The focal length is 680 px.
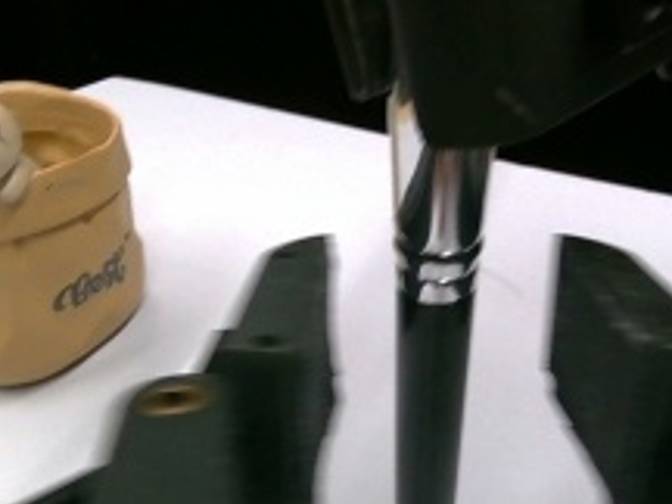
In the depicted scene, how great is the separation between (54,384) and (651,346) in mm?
225

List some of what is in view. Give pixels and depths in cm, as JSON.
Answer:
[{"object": "black handle", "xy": [430, 434], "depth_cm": 10.8}, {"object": "pot", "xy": [7, 238], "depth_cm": 21.4}]

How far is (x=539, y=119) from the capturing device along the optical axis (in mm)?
71

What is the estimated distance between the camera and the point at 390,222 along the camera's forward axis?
13.72 inches

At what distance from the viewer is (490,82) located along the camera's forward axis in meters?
0.067

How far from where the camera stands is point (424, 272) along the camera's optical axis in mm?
89

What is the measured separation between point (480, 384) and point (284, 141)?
0.228 metres

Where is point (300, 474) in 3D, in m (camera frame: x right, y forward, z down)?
(-0.004, 0.081, 0.027)

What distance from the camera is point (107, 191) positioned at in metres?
0.238

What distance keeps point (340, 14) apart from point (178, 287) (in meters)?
0.237

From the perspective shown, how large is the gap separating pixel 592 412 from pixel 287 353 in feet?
0.134

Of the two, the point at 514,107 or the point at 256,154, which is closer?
the point at 514,107

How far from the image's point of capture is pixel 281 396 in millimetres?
78

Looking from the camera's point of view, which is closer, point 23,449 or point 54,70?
point 23,449

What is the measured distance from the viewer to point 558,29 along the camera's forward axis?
0.068 meters

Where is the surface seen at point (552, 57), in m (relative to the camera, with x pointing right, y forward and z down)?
(0.022, 0.069, -0.020)

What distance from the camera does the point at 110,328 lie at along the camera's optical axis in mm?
259

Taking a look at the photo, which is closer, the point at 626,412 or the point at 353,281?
the point at 626,412
